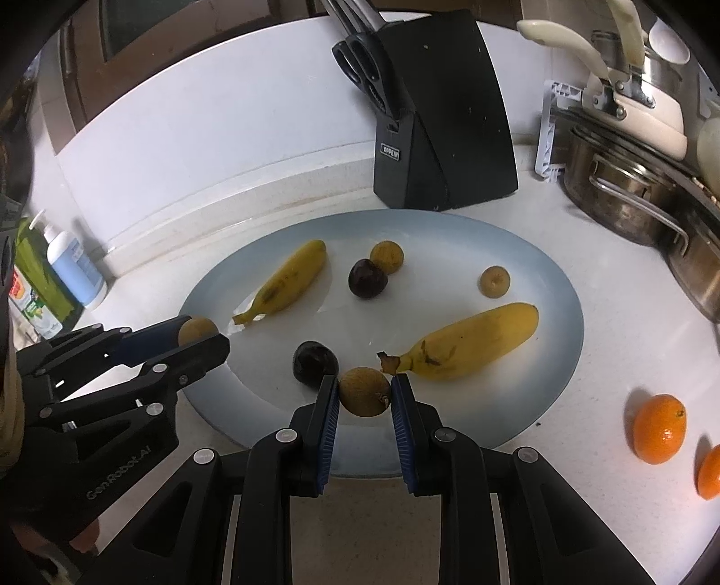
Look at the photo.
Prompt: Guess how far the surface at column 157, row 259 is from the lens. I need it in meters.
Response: 0.324

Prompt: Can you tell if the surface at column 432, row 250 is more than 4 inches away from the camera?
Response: yes

